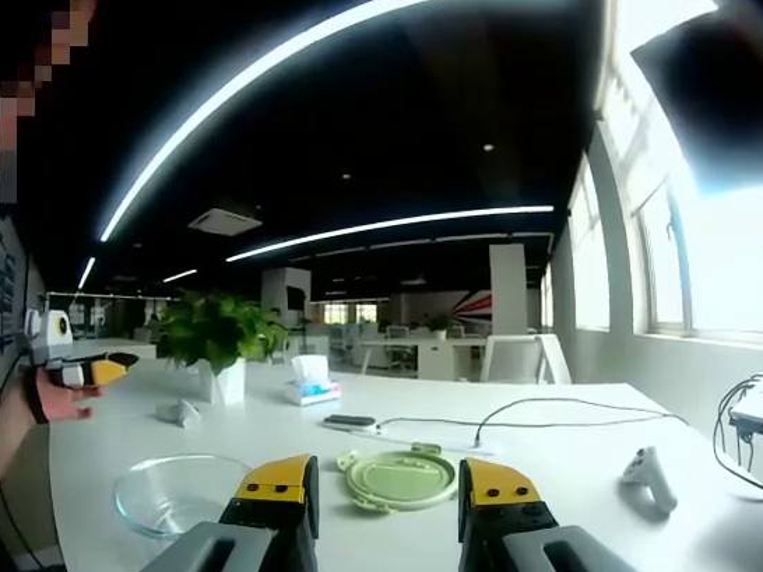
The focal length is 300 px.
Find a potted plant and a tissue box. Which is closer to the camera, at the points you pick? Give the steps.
Potted plant: pixel (217, 329), depth ≈ 65.6 cm
Tissue box: pixel (301, 395), depth ≈ 75.6 cm
Comparison: 65.6 < 75.6
Closer: potted plant
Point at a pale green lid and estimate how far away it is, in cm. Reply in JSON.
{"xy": [391, 480], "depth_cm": 37.6}
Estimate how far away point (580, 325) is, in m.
3.415
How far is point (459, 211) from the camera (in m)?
3.932
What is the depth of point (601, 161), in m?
1.819
